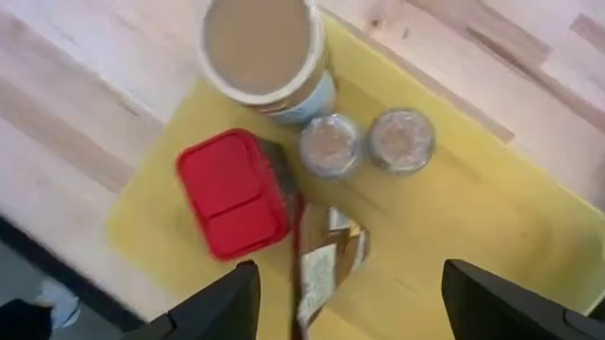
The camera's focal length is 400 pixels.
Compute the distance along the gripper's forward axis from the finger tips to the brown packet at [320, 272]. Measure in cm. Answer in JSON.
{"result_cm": 9.1}

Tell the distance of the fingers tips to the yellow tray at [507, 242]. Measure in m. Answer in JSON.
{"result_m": 0.205}

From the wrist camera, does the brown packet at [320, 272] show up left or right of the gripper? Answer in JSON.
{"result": "left"}

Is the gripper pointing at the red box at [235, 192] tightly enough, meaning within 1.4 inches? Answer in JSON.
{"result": false}

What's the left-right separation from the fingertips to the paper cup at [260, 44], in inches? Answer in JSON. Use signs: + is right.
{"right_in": -1.5}

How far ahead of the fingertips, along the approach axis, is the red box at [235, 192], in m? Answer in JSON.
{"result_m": 0.105}

